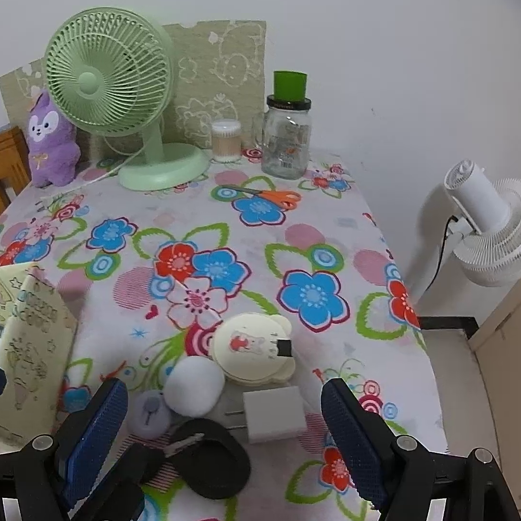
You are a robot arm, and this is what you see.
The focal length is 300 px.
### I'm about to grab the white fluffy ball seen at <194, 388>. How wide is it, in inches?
1.8in, roughly.

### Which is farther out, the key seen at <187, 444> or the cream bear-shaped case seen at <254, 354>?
My answer is the cream bear-shaped case.

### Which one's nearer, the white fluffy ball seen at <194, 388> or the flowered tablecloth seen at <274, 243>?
The white fluffy ball is the nearer one.

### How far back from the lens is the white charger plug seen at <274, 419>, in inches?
About 8.2in.

